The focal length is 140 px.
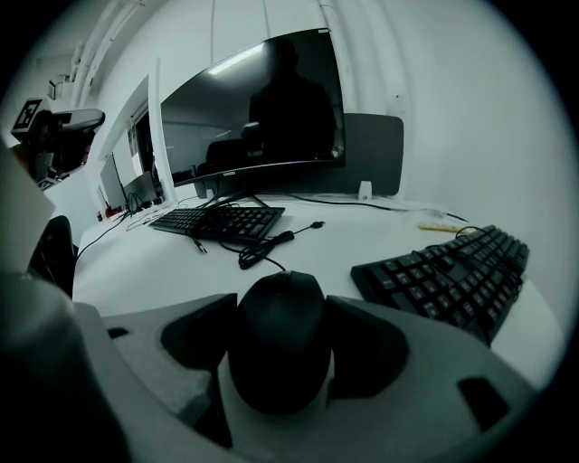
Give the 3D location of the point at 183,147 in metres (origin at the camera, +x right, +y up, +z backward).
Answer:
(-0.359, 0.294, -0.370)

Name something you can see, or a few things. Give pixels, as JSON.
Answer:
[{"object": "computer mouse", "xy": [276, 348]}]

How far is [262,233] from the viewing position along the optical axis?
0.22 meters

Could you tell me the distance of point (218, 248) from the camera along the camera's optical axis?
0.22m

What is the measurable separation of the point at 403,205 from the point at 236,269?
0.46 m

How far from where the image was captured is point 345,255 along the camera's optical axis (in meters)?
0.18

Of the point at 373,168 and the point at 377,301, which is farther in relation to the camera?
the point at 373,168

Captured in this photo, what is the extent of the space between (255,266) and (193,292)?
0.09 metres

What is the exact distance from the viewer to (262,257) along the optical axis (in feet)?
0.62

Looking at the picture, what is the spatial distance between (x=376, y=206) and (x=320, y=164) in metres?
0.19

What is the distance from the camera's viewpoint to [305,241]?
0.22m

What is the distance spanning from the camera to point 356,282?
0.13 meters

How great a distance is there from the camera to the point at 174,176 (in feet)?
1.45

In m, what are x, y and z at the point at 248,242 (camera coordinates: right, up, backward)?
(-0.059, -0.018, -0.212)

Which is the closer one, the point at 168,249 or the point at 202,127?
the point at 168,249

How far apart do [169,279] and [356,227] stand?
0.33 metres

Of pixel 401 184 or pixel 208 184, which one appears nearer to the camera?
pixel 401 184

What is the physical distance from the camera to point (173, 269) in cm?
17.8
